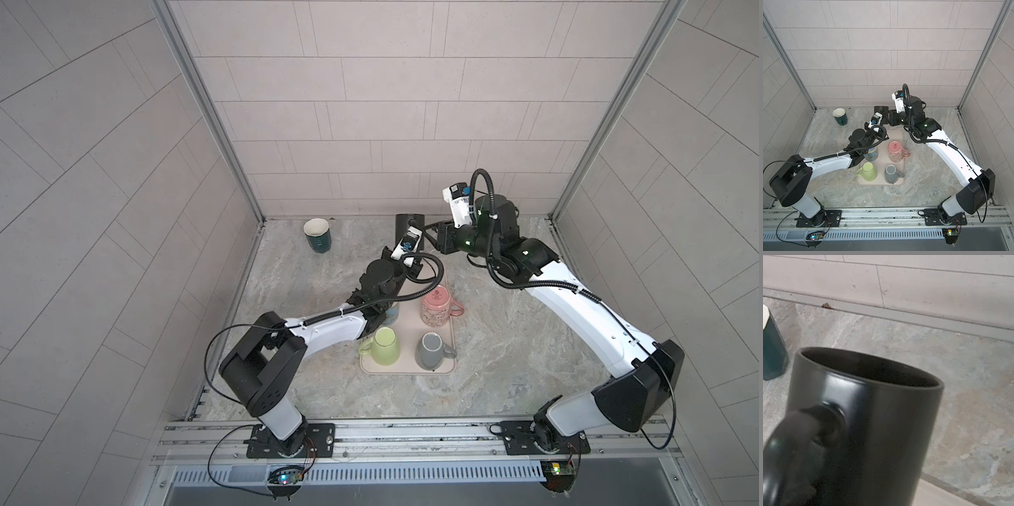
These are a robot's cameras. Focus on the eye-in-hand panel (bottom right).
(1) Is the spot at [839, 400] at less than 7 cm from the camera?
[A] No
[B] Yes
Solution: A
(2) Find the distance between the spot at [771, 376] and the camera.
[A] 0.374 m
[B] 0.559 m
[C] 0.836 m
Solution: B
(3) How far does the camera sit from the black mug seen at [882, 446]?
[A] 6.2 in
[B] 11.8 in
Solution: A
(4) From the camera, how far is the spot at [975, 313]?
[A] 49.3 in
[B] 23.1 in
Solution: B
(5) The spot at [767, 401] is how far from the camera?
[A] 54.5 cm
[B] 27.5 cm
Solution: A
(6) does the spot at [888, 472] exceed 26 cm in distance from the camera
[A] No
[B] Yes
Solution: A
